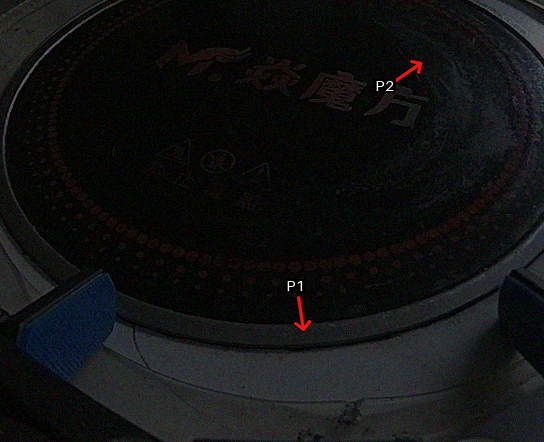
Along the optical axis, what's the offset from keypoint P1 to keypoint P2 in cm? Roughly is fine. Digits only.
8

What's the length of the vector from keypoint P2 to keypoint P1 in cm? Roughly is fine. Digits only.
13

